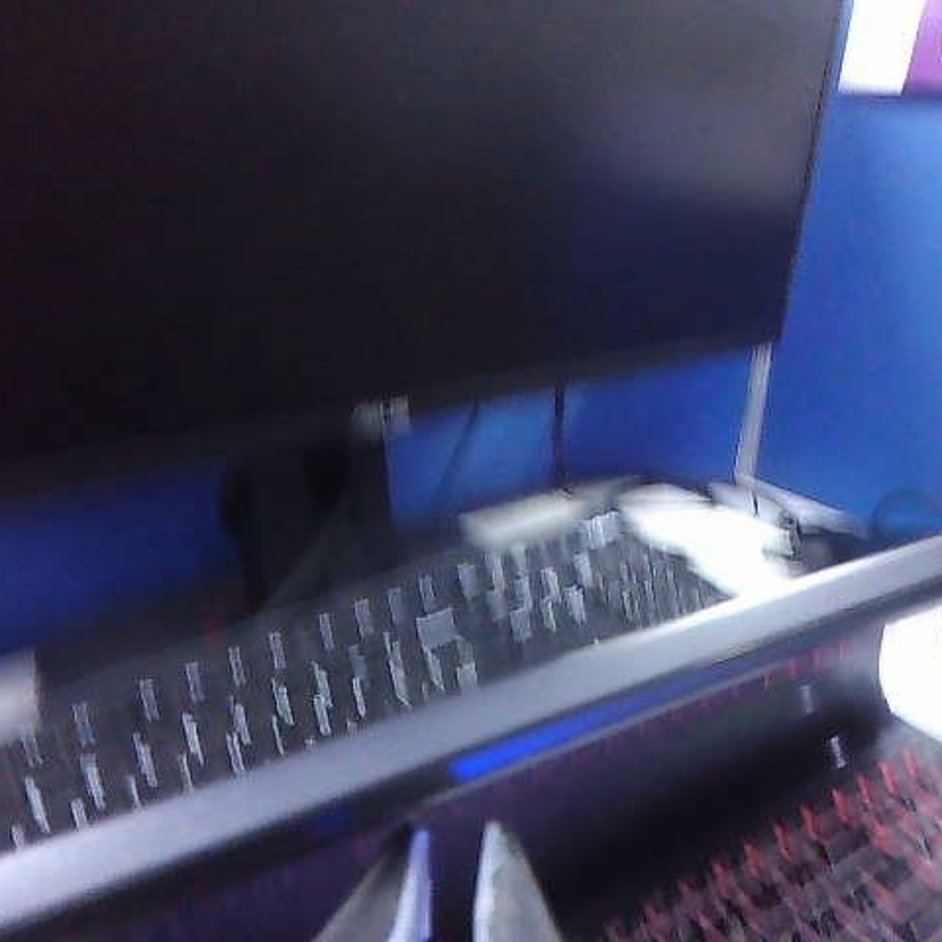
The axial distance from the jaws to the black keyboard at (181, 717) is 20.7 cm.
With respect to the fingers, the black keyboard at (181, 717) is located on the left.
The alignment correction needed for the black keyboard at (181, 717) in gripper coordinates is 14.0 cm to the left and 18.6 cm down.
